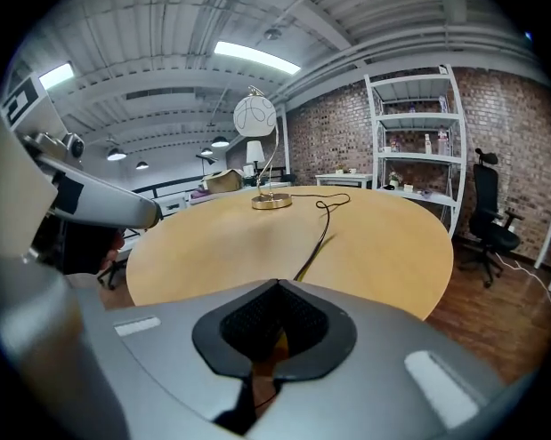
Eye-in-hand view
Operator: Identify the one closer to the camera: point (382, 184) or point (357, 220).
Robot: Point (357, 220)
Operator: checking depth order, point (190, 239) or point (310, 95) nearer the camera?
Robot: Point (190, 239)
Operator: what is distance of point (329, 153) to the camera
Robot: 2.29 meters
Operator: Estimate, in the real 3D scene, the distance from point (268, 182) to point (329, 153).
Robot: 1.79 meters
